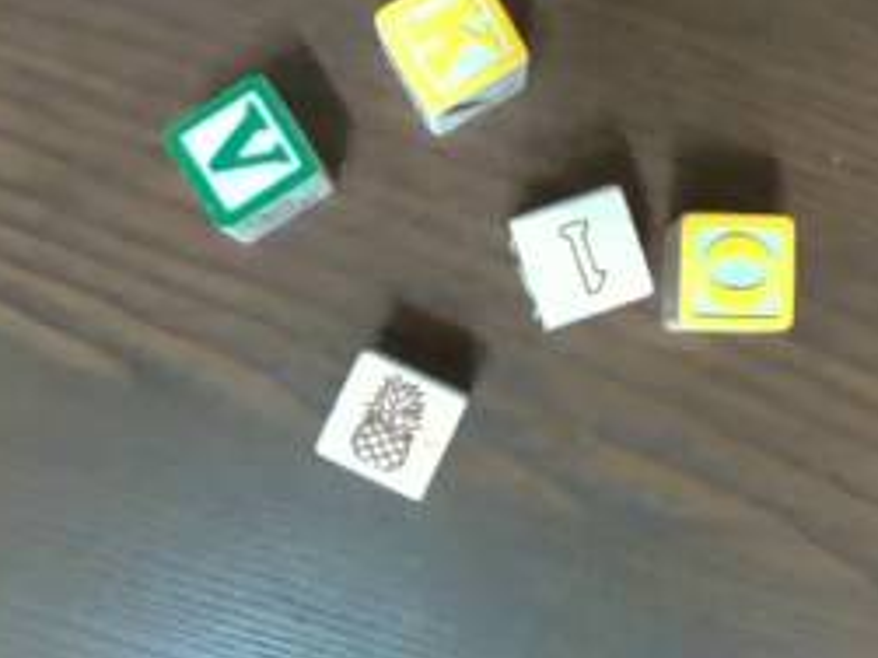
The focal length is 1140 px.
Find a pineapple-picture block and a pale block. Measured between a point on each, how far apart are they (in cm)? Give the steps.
Pineapple-picture block: pixel (386, 435), depth ≈ 29.2 cm
Pale block: pixel (578, 253), depth ≈ 29.2 cm
Offset across the image ≈ 6.8 cm
Depth offset = 29.2 − 29.2 = 0.0 cm
Straight-line distance = √(offset across the image² + depth offset²) = √(6.8² + 0.0²) = 6.8 cm
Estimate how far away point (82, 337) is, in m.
0.318
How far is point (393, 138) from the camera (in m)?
0.320
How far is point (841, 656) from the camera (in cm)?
32.9
